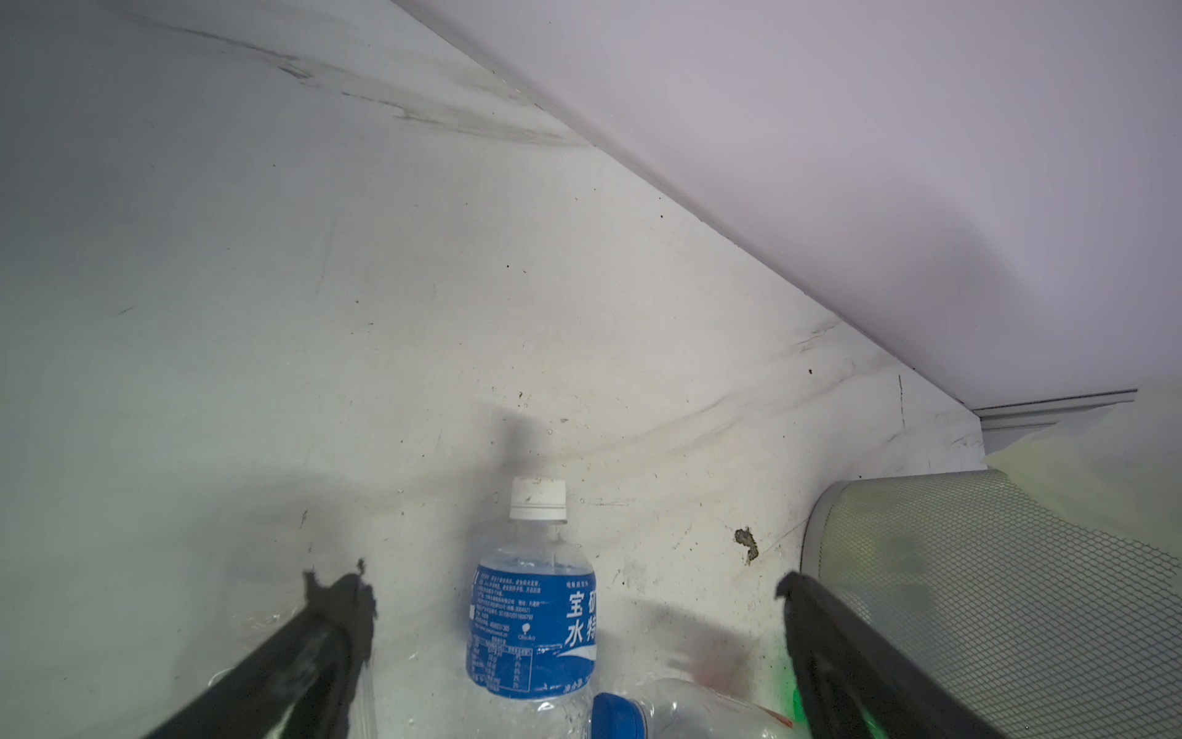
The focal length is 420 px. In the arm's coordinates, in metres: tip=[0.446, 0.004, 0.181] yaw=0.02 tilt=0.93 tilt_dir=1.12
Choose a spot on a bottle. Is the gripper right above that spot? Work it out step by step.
Bottle: pixel (531, 609)
Spot straight below the gripper: (429, 550)
Offset right in the image: about 0.035 m
Offset up in the image: about -0.021 m
Image right, in the arm's axes = (cos(yaw), sin(yaw)) = (cos(0.02), sin(0.02)) = (1.000, 0.020)
Image up, in the arm's axes = (-sin(yaw), cos(yaw)) = (-0.020, 1.000)
Move = offset right * image right + offset up * image up = 0.035 * (1.000, 0.020) + (-0.021) * (-0.020, 1.000) = (0.035, -0.020) m
Target = tip + move = (0.446, 0.004) + (0.035, -0.020) = (0.481, -0.016) m
Length of the move = sqrt(0.035^2 + (-0.020)^2) = 0.040 m
Lined up (within 0.02 m)? 0.040 >= 0.02, so no
